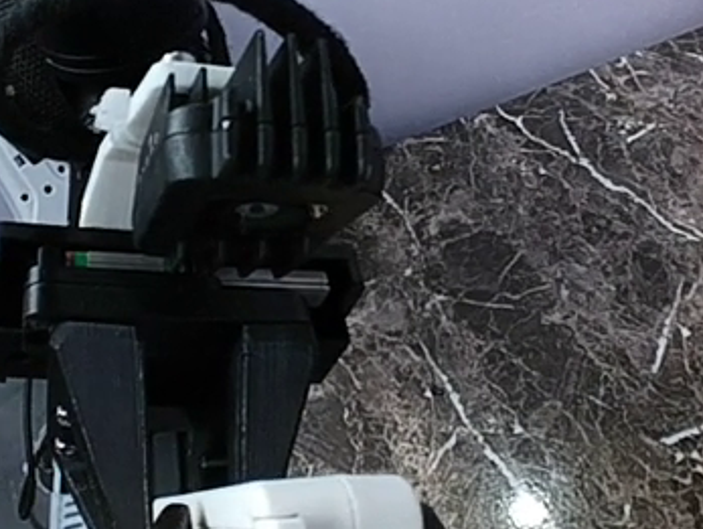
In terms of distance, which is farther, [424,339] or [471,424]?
[424,339]

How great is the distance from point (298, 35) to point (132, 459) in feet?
0.314

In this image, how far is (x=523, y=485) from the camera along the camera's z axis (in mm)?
418

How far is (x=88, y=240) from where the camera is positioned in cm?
16.0

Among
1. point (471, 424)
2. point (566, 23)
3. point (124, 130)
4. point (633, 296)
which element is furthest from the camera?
point (566, 23)

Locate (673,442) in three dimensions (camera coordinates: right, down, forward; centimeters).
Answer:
(20.5, 11.7, 40.4)

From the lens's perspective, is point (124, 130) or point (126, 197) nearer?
point (124, 130)

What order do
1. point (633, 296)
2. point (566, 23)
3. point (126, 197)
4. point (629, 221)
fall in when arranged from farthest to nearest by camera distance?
1. point (566, 23)
2. point (629, 221)
3. point (633, 296)
4. point (126, 197)

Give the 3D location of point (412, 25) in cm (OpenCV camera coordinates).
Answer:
(6.5, -24.6, 68.8)

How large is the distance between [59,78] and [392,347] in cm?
37.8

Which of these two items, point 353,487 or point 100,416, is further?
point 100,416

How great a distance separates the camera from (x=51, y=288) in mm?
149

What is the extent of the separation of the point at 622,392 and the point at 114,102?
1.324 feet

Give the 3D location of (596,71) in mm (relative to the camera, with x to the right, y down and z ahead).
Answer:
(273, -205, 713)

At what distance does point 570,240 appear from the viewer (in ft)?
1.813

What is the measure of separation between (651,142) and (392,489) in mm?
610

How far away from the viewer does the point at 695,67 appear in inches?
26.23

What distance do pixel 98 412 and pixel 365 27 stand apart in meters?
0.603

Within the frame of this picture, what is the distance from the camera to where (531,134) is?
0.662m

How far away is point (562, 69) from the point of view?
0.765 m

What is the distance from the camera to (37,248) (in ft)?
0.511

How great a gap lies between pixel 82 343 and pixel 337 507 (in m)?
0.095

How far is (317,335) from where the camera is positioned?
0.190 m
